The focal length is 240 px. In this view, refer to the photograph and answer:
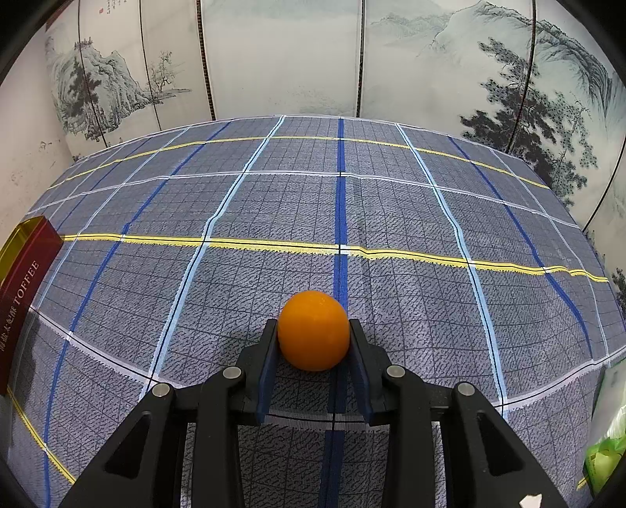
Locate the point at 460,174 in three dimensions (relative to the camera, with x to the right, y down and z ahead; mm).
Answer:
(195, -118, 251)

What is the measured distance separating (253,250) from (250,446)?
125 mm

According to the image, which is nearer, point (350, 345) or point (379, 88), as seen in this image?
point (350, 345)

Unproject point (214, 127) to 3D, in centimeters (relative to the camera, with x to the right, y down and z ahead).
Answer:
(-17.7, -25.6, 36.9)

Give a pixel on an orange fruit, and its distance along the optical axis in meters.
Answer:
(313, 330), 0.095 meters

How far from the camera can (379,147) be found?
28.4 centimetres

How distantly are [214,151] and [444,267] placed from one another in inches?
12.32

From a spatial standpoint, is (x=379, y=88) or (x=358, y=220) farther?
(x=379, y=88)

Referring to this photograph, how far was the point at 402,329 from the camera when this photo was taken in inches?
4.94

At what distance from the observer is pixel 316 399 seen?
102mm

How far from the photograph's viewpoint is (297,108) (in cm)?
64.9

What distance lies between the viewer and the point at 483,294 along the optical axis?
0.452 ft

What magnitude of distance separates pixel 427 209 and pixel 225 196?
189 mm

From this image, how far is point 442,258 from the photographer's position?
0.160 m

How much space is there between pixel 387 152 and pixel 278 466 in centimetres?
32.8

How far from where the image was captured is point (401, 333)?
0.124 meters

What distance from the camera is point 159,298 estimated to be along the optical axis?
5.54 inches

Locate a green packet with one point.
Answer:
(605, 449)

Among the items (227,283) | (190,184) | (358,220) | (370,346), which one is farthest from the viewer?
(190,184)
